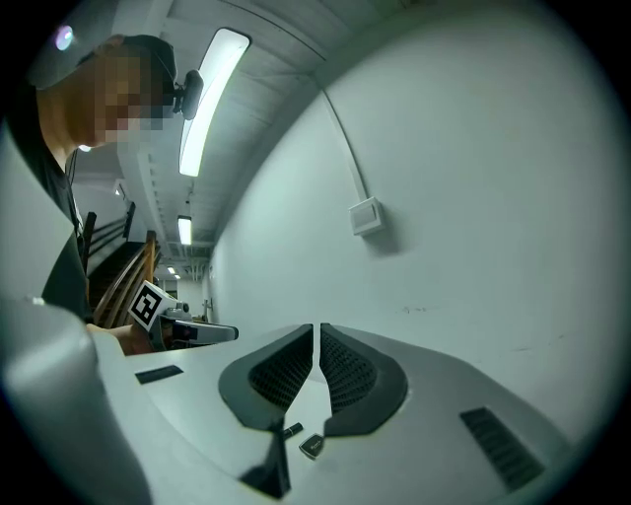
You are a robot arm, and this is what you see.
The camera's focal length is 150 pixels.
<question>The surface at <389, 196> to the surface at <189, 289>, how far in millimetres? Answer in JSON.</question>
<answer>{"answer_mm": 5795}</answer>
<question>What's the distance to the surface at <186, 231> from the camera position in millimetres? Answer in JSON.</question>
<answer>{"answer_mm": 2003}</answer>
<question>What distance is the surface at <389, 196> from the camera at in millimetres? Answer in JSON.</question>
<answer>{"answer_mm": 382}</answer>
<question>Which one is deeper in the image, the surface at <363, 116> or the surface at <189, 289>? Answer in JSON.</question>
<answer>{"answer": "surface at <189, 289>"}</answer>
<question>Quick one: depth of the surface at <214, 267> in millimetres? Answer in JSON.</question>
<answer>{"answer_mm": 2740}</answer>
<question>Estimate the true distance between the surface at <334, 124> and the surface at <375, 180>. Report lengths in millimetres. Answer in JSON.</question>
<answer>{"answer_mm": 372}</answer>
<question>Estimate the real-world distance between the surface at <186, 231> and the surface at <363, 116>. Report lengths in millimetres. Answer in JSON.</question>
<answer>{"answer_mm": 2768}</answer>
